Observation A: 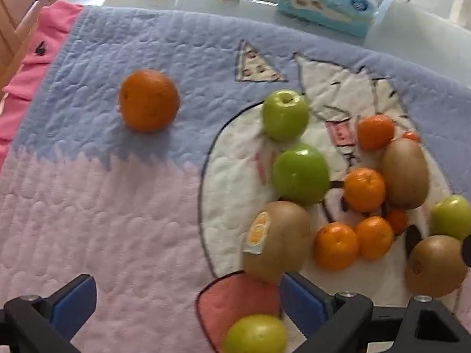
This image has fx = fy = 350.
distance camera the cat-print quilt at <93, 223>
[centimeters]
28.4 centimetres
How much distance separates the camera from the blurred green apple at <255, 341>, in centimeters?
21.8 centimetres
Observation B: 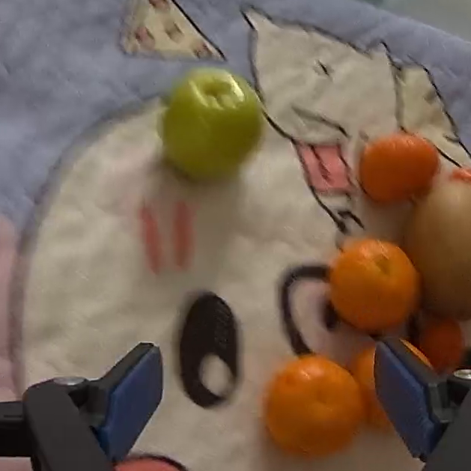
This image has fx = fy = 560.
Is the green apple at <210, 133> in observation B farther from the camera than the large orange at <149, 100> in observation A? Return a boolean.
false
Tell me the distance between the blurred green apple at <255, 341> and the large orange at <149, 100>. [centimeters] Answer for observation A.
20.5 centimetres
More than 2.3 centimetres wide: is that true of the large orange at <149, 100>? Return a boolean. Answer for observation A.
true
